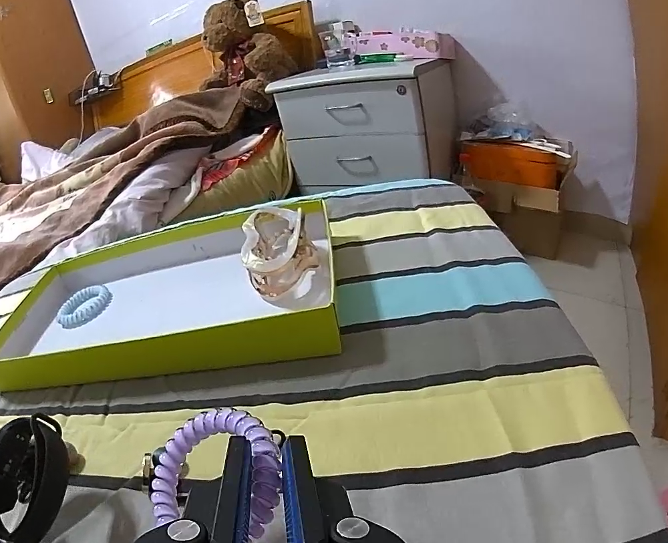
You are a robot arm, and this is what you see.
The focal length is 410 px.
The point at (123, 357) — depth? Use m. Return JSON.
Answer: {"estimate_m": 0.218}
Which is more close to camera, the point at (431, 310) or the point at (535, 419)? Return JSON.
Answer: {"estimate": "point at (535, 419)"}
What is the true 3D distance from the point at (535, 419) to the point at (123, 357)? Use m. Return JSON.
Answer: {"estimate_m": 0.228}
